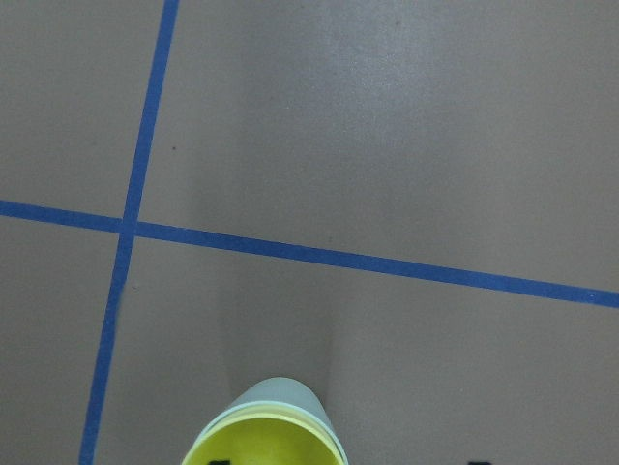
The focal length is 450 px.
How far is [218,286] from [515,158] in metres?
0.22

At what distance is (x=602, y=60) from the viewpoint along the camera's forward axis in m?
0.31

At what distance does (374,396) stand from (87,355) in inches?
7.56

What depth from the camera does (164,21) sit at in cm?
30.9

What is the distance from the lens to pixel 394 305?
0.976ft

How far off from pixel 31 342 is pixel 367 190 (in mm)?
246

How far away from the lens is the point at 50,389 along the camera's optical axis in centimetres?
29.4

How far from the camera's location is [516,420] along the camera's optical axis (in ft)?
0.96

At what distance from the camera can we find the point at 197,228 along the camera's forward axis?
11.82 inches

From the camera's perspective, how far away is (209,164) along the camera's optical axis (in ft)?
0.99

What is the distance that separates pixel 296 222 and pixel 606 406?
0.785 feet

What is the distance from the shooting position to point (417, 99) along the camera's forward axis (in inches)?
12.02

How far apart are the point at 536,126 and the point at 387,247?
132 millimetres

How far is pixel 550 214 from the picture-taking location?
0.30 meters

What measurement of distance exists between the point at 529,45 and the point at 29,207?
36.0cm

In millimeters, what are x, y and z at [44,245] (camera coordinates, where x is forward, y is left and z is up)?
(299, 179, -10)

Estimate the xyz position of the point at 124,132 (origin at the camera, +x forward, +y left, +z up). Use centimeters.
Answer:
(30.4, 12.6, 6.7)

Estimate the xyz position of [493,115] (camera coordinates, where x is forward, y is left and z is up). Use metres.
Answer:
(0.305, -0.126, 0.079)
